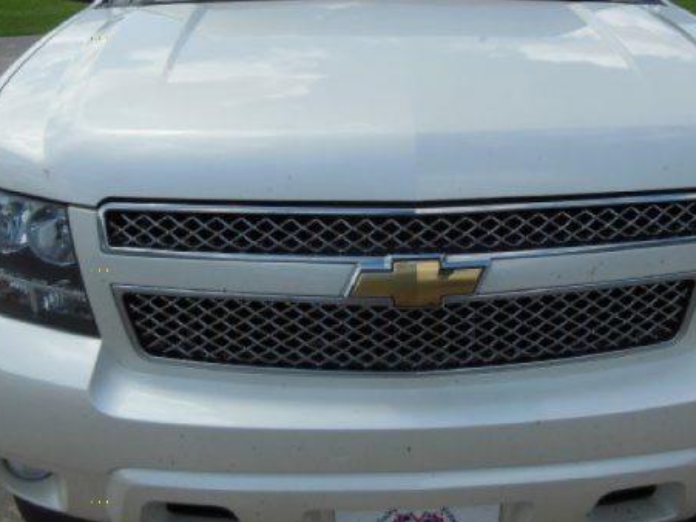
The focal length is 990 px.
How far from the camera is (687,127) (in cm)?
183

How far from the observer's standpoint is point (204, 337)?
183 cm

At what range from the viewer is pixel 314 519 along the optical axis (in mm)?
1795

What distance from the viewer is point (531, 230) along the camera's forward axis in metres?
1.75

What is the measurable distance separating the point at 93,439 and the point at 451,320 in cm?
67

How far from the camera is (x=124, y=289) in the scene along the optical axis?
181 centimetres

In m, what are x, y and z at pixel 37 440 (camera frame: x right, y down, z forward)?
(-0.56, 0.32, 1.85)

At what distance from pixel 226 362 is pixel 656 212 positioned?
0.83m

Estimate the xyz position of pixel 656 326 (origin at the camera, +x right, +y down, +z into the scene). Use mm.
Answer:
(583, 124, 1856)

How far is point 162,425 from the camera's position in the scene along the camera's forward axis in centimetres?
177

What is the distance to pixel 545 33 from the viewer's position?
7.81 ft

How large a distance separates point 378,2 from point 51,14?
16.4m

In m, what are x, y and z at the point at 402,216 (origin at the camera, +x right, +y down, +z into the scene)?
(0.09, -0.08, 1.70)

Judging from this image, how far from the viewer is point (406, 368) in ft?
5.95

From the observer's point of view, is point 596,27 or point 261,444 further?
point 596,27

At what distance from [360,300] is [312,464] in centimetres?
29

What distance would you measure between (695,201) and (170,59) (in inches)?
45.5

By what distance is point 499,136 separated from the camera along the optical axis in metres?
1.77

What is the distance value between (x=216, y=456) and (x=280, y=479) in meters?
0.12

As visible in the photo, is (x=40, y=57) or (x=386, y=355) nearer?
(x=386, y=355)
